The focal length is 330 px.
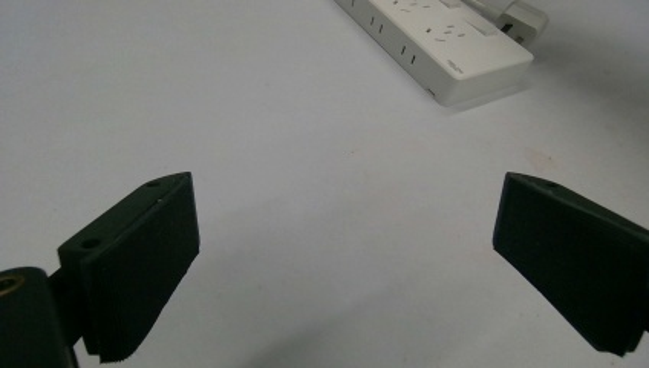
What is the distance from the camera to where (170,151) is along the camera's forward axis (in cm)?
18.2

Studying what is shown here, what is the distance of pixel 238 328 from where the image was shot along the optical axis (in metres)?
0.136

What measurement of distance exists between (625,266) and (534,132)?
20.4 cm

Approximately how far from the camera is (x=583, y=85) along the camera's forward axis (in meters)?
0.286

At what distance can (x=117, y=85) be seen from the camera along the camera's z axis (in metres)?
0.205

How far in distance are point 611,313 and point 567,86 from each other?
0.283 m

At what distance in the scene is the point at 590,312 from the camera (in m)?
0.071

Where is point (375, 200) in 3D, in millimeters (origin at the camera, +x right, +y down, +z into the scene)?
(28, 9, 183)

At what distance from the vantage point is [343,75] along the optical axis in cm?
24.4

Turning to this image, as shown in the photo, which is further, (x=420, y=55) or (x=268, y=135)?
(x=420, y=55)

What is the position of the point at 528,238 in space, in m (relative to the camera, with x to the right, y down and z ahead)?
(0.053, 0.014, 0.086)

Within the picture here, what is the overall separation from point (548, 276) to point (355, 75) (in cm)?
19.7

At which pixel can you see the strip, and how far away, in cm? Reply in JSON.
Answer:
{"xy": [446, 37], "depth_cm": 25.1}

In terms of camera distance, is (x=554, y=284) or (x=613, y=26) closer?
(x=554, y=284)

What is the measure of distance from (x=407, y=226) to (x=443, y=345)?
0.192ft

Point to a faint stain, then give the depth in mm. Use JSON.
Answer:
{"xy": [541, 158], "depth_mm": 223}

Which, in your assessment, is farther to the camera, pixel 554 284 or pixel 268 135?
pixel 268 135

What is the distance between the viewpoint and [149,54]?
22.7 cm

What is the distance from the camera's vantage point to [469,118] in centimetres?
23.6
